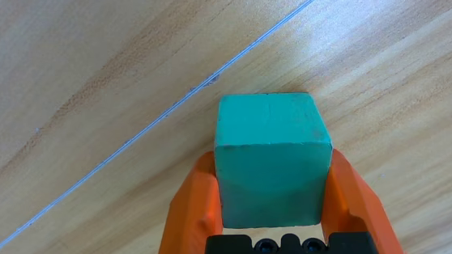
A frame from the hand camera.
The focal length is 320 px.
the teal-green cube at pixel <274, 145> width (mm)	39
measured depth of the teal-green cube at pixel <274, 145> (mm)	105
